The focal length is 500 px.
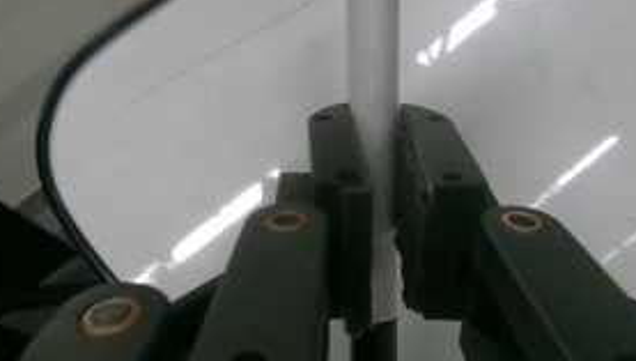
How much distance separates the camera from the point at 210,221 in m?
0.122

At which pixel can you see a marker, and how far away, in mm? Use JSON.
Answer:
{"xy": [373, 58], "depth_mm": 101}

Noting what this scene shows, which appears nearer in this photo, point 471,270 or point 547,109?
point 471,270

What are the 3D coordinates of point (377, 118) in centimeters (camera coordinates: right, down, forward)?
(1.2, -1.3, 10.3)

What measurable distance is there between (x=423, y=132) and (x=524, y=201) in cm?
4.3

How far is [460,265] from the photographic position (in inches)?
3.19

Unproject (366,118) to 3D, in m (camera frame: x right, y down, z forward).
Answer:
(0.010, -0.013, 0.103)

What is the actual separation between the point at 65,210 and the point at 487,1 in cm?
11.6

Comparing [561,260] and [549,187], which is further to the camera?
[549,187]

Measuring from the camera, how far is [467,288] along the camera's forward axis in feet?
0.268

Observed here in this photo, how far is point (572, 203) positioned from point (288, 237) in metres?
0.084

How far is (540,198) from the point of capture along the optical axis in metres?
0.122

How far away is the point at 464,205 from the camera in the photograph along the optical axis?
79 mm

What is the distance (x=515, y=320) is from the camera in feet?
0.207

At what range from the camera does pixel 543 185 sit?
12.2cm

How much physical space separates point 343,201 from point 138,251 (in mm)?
64

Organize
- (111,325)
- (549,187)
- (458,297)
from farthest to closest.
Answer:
1. (549,187)
2. (458,297)
3. (111,325)

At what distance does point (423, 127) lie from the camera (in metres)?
0.097
